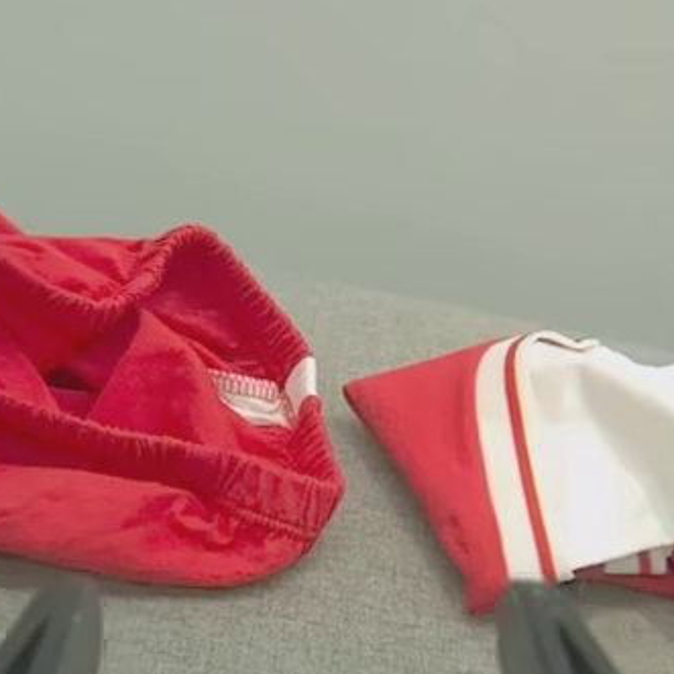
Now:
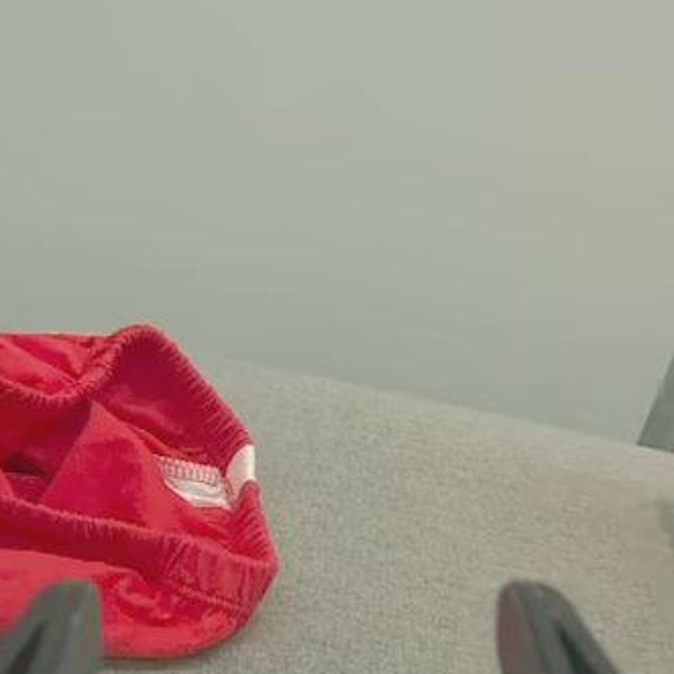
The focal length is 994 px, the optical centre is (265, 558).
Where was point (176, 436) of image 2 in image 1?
[230, 349]
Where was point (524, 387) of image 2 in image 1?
[586, 303]
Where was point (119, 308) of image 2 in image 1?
[166, 210]
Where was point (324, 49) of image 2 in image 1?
out of view
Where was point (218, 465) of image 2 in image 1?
[276, 379]
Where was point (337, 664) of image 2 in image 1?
[409, 593]
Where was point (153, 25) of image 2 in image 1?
out of view
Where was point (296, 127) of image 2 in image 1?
[348, 22]
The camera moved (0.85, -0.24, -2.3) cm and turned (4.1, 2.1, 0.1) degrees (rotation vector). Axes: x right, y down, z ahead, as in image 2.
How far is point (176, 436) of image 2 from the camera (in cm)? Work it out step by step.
Same point in image 1: (230, 349)
Lens distortion: small
Without the rotation = (230, 349) rotated by (-4.1, -2.1, -0.1) degrees = (194, 422)
Shift in x = 194 - 176 = 18 px
Pixels from centre = 194 - 265 = -71 px
Depth = (focal length × move right - pixels from centre × move ahead) / shift = (994 × 0.85 - (-71) × (-2.3)) / 18 = (844.9 - 163.3) / 18 = 681.6 / 18 = 37.9 cm
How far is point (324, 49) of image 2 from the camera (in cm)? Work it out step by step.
Same point in image 1: out of view, so can't triangulate
Estimated depth ≈ 71.7 cm
